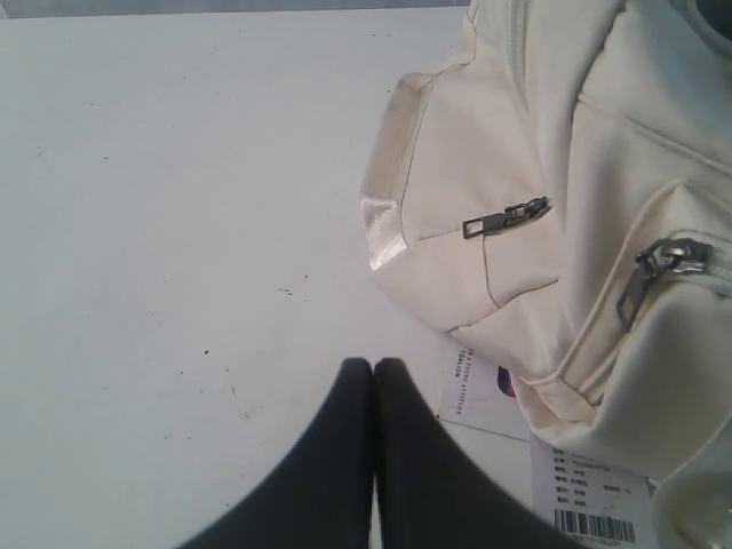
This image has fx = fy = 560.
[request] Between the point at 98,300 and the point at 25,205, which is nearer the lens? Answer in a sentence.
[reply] The nearer to the camera, of the point at 25,205 and the point at 98,300, is the point at 98,300.
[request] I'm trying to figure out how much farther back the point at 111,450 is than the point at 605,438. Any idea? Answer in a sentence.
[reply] From the viewpoint, the point at 111,450 is farther than the point at 605,438 by approximately 54 mm.
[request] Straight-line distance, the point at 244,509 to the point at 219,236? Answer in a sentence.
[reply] The point at 244,509 and the point at 219,236 are 277 mm apart.
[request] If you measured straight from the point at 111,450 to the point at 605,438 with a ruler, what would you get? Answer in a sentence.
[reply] distance from the point at 111,450 to the point at 605,438 is roughly 184 mm
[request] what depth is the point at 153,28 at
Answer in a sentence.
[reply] In this image, the depth of the point at 153,28 is roughly 599 mm.
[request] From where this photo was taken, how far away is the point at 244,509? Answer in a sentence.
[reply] The camera is separated from the point at 244,509 by 67 mm.
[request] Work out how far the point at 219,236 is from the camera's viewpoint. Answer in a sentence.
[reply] The point at 219,236 lies at roughly 332 mm from the camera.
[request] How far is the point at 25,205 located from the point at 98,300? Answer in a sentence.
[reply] Taking depth into account, the point at 25,205 and the point at 98,300 are 113 mm apart.
